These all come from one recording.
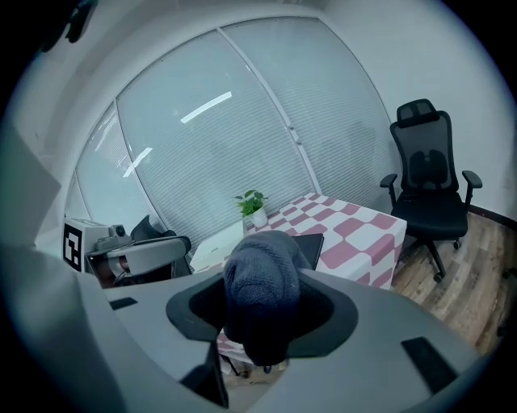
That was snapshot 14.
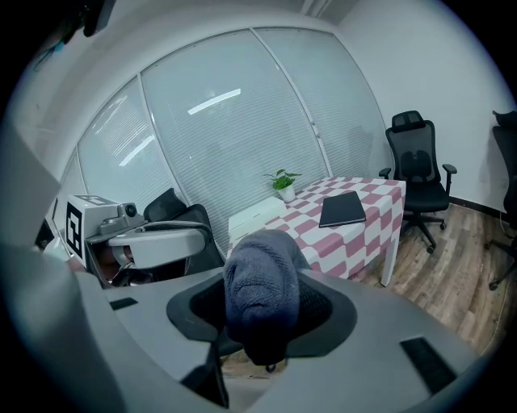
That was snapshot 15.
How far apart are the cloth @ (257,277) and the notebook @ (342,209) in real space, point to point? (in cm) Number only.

44.3

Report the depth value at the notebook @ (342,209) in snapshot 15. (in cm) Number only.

39.2

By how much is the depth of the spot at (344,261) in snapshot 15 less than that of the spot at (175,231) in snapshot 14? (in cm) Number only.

48.7

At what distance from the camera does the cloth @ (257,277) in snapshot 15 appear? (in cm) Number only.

6.5

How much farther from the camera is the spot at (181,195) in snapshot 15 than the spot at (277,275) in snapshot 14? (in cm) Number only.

69.5

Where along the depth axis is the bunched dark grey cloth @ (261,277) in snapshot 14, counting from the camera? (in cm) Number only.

6.8

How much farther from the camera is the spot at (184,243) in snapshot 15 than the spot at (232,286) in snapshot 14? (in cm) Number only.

3.0

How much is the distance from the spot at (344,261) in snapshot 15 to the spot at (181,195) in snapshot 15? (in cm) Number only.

96.1

